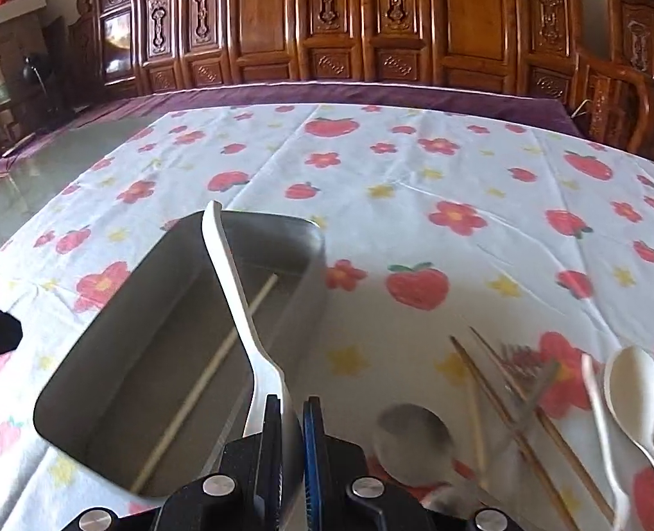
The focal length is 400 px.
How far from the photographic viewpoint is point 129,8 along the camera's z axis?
4.182ft

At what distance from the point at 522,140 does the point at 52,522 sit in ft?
2.21

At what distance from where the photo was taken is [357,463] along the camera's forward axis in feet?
0.28

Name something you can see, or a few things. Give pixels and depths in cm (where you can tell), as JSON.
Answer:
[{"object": "white fork", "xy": [604, 458], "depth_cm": 17.7}, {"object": "tablecloth", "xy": [456, 182], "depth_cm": 42.0}, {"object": "white spoon", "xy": [229, 289]}]

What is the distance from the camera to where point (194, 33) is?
4.174 feet

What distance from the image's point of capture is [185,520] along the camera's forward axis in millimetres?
58

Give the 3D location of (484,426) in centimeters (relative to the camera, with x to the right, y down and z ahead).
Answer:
(9.6, 9.2, 20.7)

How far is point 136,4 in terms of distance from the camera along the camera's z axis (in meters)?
1.26

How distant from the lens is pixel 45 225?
1.454 ft

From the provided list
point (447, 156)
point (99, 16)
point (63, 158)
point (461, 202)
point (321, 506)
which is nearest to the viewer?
point (321, 506)

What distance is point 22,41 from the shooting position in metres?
1.24

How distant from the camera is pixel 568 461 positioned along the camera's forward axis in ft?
0.59

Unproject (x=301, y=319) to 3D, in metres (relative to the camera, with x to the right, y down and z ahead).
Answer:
(-0.015, 0.033, 0.238)

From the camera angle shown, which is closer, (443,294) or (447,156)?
(443,294)

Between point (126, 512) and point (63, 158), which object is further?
point (63, 158)

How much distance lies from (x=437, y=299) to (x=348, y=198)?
0.16 metres

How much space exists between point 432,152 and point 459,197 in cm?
11.3

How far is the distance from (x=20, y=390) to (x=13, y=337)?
0.535 ft
